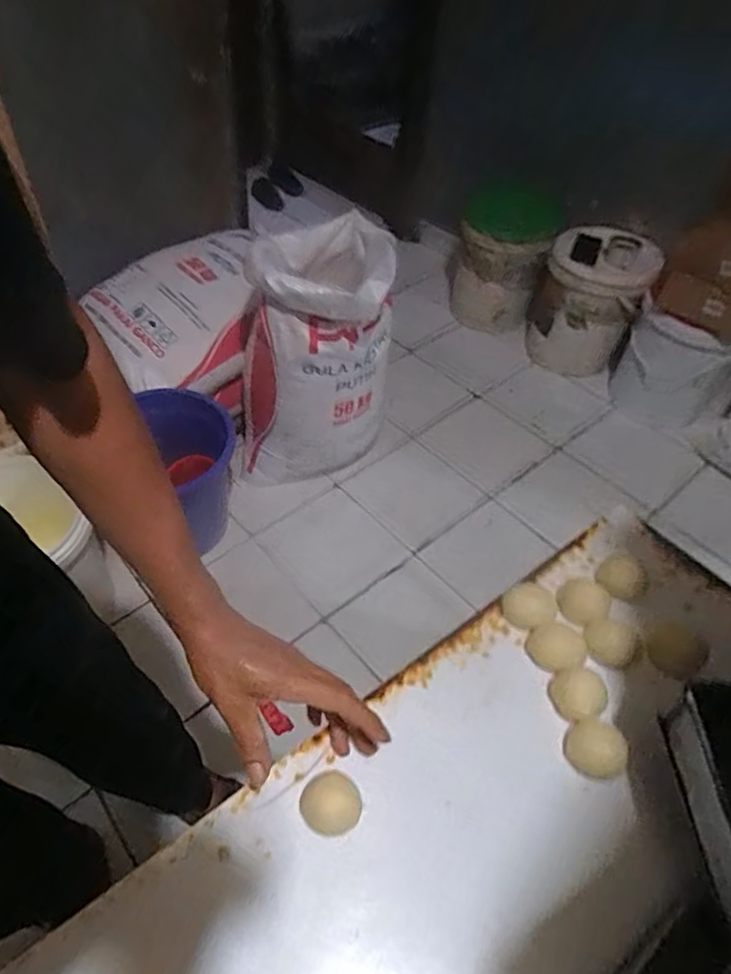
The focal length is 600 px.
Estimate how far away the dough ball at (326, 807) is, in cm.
46.5
